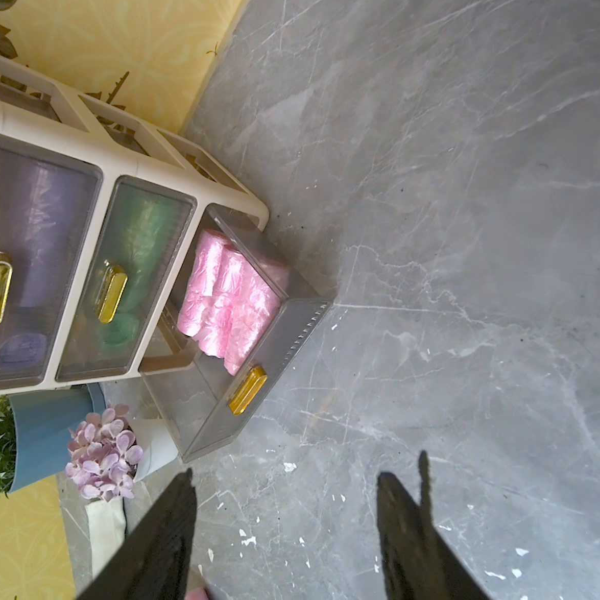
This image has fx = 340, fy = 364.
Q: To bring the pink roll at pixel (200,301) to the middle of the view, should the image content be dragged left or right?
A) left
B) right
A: B)
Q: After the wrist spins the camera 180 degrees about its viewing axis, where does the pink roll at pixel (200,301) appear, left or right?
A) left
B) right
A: B)
